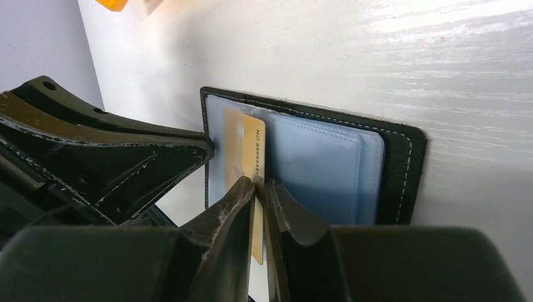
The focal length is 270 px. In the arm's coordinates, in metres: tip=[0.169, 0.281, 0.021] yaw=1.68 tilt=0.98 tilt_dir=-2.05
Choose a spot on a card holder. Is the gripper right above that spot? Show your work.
Card holder: pixel (369, 147)
Spot straight below the gripper: (260, 182)
Gap right in the picture ≈ 0.053 m
Gap up in the picture ≈ 0.035 m
Picture right, in the arm's axes = (cos(yaw), sin(yaw)) = (cos(1.68), sin(1.68)) = (-0.109, 0.994)
Picture up, in the arm's axes = (-sin(yaw), cos(yaw)) = (-0.994, -0.109)
Move = gap right * picture right + gap up * picture up = 0.053 * (-0.109, 0.994) + 0.035 * (-0.994, -0.109) = (-0.041, 0.049) m
New position = tip + move = (0.169, 0.281) + (-0.041, 0.049) = (0.128, 0.330) m
Length of the move = sqrt((-0.041)^2 + 0.049^2) = 0.064 m
Lined up (within 0.02 m)? 0.064 >= 0.02, so no
